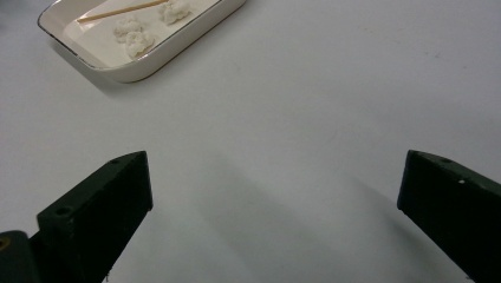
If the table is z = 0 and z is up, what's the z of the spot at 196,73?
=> 0 mm
